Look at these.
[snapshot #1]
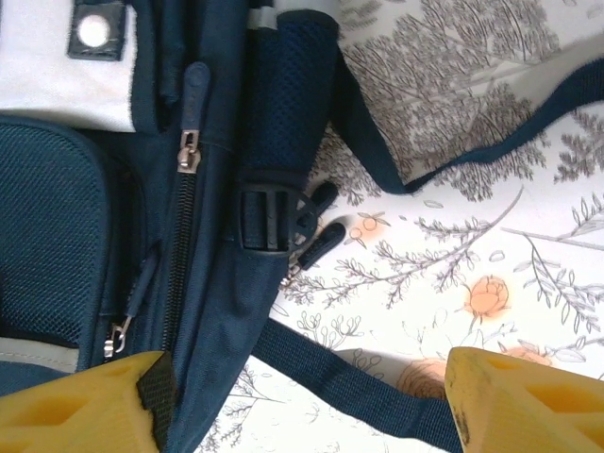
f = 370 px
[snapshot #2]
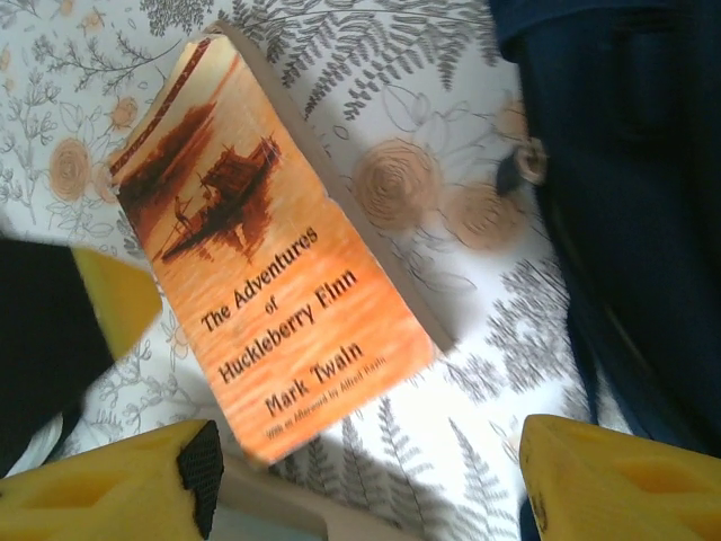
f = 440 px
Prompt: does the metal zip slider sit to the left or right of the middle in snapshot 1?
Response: Left.

